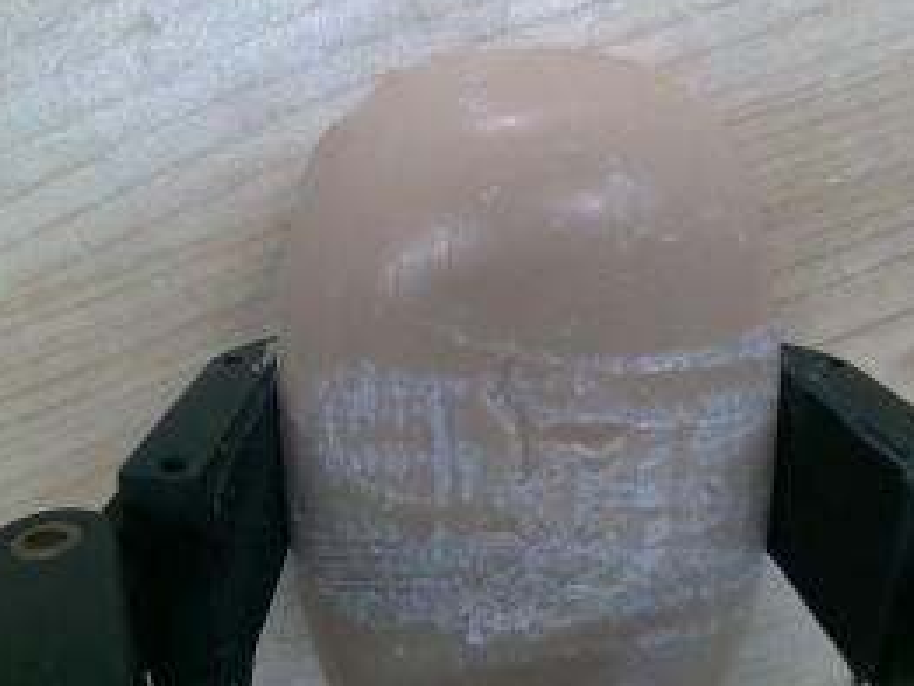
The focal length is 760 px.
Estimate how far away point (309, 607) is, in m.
0.09
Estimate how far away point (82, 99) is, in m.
0.09
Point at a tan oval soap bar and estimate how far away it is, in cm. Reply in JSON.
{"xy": [530, 348], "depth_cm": 7.4}
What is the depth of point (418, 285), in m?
0.07
